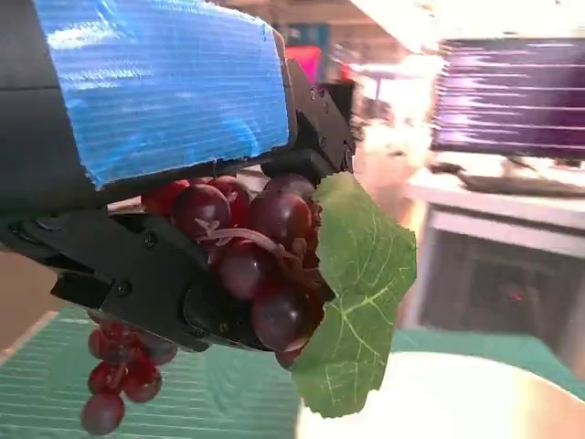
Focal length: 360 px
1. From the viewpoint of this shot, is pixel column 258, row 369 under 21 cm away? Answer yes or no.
no
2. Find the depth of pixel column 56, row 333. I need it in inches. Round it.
about 15 in
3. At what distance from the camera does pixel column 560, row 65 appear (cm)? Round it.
about 104 cm
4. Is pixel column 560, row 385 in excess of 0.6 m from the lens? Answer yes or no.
no
